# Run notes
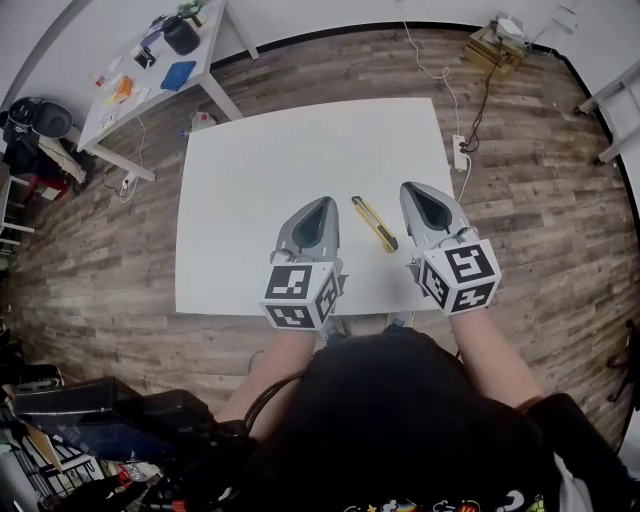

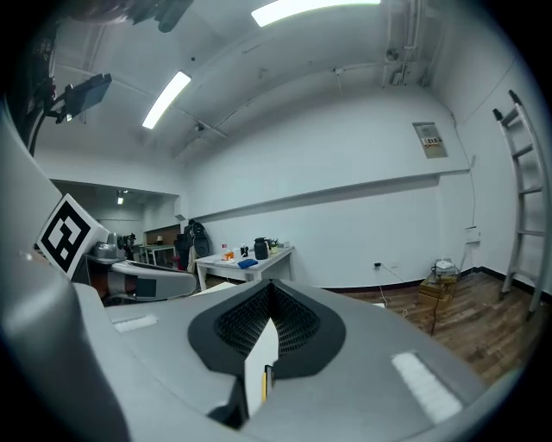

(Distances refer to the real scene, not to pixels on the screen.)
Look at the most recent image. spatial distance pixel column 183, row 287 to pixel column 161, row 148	13.5 feet
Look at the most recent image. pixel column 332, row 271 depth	5.3 feet
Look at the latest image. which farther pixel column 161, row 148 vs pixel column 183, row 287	pixel column 161, row 148
